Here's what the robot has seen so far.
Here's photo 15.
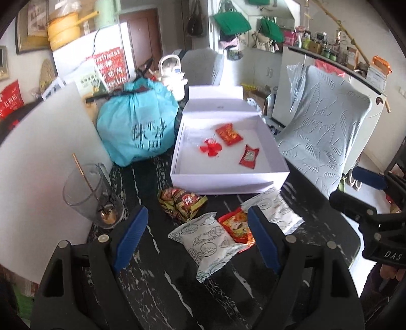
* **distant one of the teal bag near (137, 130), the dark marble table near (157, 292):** The teal bag.
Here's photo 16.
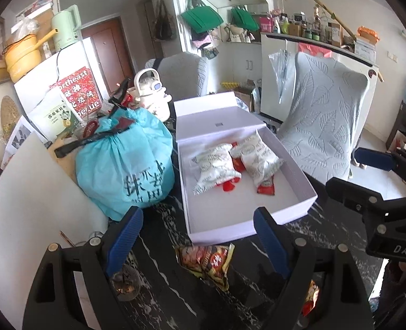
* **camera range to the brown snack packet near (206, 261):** 192 millimetres.
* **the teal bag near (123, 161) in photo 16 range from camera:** 232 millimetres.
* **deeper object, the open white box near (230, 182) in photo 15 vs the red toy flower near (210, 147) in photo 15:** The red toy flower.
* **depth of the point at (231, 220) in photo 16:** 280 millimetres.
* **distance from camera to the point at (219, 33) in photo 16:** 1645 millimetres.
